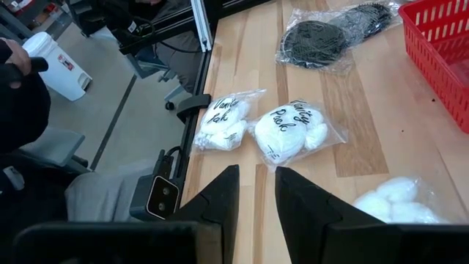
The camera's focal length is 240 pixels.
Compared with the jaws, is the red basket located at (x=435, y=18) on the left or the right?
right

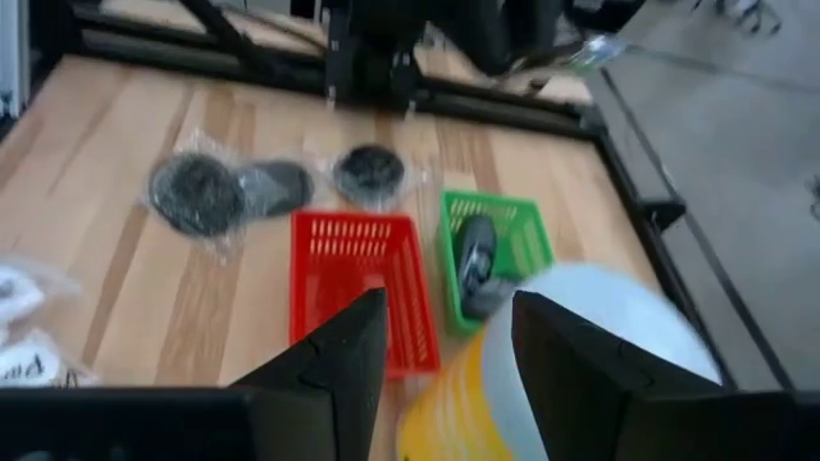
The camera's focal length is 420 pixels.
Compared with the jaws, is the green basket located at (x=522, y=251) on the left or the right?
right

